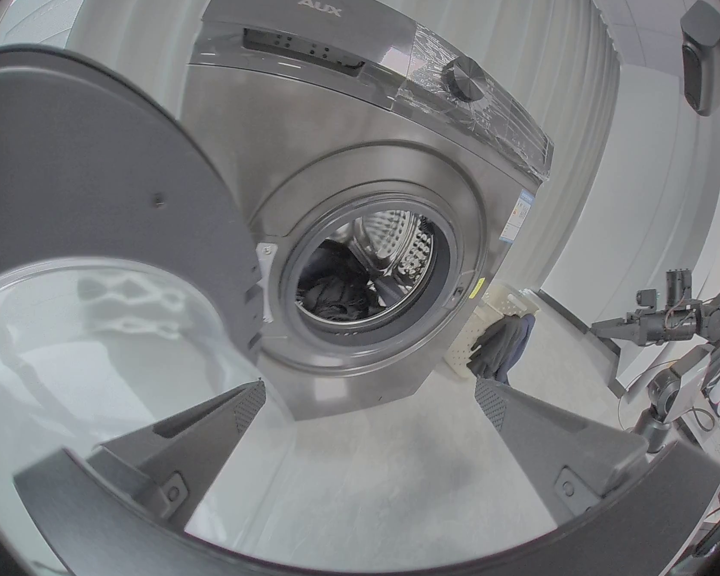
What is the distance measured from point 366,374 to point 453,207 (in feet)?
1.335

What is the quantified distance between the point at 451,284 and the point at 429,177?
0.750ft

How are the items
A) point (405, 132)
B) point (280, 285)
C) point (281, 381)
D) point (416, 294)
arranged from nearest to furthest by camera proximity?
1. point (405, 132)
2. point (280, 285)
3. point (281, 381)
4. point (416, 294)

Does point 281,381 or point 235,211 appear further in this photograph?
point 281,381

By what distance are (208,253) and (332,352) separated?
32.5cm

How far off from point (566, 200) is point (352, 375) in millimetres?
2059

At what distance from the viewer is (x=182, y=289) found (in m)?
0.130

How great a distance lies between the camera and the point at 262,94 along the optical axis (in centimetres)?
15.6

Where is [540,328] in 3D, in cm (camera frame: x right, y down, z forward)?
(141.0, 34.7, 145.0)

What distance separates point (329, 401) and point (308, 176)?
1.713 feet

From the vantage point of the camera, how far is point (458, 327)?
0.544 m

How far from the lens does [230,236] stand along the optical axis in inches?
6.25

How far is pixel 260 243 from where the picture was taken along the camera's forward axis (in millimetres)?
258

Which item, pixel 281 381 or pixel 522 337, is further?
pixel 522 337

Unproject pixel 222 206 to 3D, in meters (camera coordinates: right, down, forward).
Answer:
(-0.098, -0.056, 0.137)

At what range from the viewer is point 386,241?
685mm

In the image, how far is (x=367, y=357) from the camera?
48.1 cm

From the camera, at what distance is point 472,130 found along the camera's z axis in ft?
0.777

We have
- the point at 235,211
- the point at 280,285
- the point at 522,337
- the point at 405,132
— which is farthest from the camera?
the point at 522,337

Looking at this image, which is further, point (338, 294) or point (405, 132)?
point (338, 294)

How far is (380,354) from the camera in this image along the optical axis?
0.491 meters

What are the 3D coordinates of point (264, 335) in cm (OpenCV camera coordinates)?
(-15.7, 8.0, 35.0)

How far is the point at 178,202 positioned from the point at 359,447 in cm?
68.1
